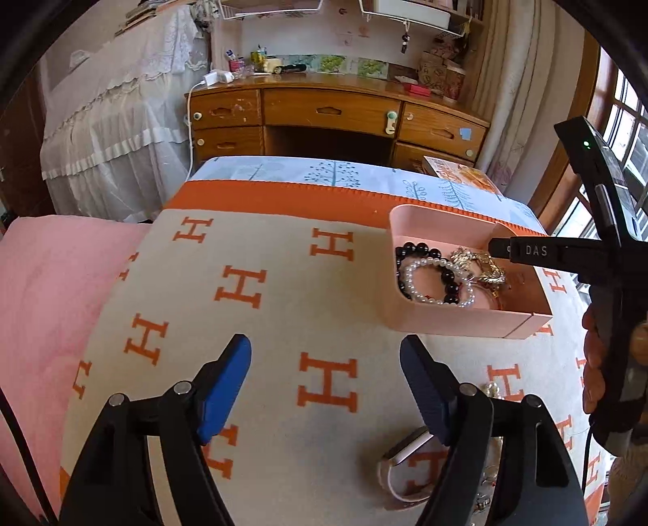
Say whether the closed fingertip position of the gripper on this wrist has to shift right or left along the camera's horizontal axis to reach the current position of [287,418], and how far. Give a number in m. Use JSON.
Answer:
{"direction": "left", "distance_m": 0.026}

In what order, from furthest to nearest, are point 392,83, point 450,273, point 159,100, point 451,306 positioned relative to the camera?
point 392,83
point 159,100
point 450,273
point 451,306

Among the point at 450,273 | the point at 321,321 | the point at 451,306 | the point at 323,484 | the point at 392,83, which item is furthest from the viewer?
the point at 392,83

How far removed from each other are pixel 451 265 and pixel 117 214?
5.165 feet

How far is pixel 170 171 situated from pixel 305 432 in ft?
3.777

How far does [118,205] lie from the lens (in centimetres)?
99.7

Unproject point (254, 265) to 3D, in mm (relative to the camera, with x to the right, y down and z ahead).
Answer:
(-69, -9, 247)

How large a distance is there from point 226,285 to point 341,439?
0.171m

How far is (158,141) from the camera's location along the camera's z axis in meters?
0.767

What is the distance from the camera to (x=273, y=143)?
0.912 metres

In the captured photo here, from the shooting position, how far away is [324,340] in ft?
0.662

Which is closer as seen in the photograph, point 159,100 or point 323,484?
point 323,484

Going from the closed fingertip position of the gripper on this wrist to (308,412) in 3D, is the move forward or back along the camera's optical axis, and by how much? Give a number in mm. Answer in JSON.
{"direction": "forward", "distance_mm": 34}

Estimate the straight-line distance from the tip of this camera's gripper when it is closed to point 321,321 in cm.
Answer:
8.2

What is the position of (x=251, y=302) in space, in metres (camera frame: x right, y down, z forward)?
(-0.065, 0.025, 0.220)

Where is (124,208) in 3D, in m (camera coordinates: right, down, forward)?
(-1.092, -0.365, 1.022)

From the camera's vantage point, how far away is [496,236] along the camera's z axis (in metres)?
0.256

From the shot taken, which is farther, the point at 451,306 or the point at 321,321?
the point at 321,321

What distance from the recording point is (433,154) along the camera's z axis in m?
0.789

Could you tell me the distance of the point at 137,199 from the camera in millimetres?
1001

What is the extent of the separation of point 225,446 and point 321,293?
157mm

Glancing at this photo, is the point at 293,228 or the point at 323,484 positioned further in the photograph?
the point at 293,228

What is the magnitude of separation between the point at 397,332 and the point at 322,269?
0.095m

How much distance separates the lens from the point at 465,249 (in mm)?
271

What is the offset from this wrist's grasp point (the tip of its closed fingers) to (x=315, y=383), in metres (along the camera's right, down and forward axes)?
(-0.005, 0.048, 0.048)

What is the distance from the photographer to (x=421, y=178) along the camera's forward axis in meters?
0.390

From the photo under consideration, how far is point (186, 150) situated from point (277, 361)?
1149 millimetres
